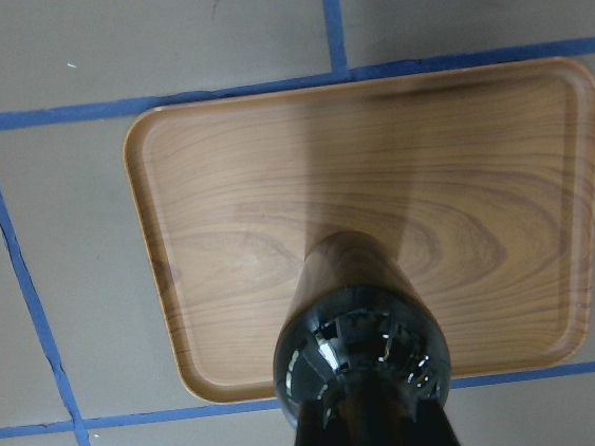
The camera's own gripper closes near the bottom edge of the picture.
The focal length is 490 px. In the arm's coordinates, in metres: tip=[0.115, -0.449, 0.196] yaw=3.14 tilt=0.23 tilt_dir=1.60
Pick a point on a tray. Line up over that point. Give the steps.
Tray: at (466, 168)
Where the gripper would land: (346, 244)
Error right in the picture ≈ 0.082 m
Error up in the picture ≈ 0.053 m
Picture right, in the arm's axes = (cos(yaw), sin(yaw)) = (cos(3.14), sin(3.14)) = (-1.000, 0.002)
Picture up, in the arm's axes = (-sin(yaw), cos(yaw)) = (-0.002, -1.000)
Move = error right × picture right + error up × picture up = 0.082 × (-1.000, 0.002) + 0.053 × (-0.002, -1.000) = (-0.082, -0.053) m
Goal = tip + move = (0.115, -0.449) + (-0.082, -0.053) = (0.033, -0.502) m
Distance to move = √((-0.082)² + (-0.053)²) = 0.098 m
Lined up to begin with (within 0.02 m)? 0.098 ≥ 0.02, so no
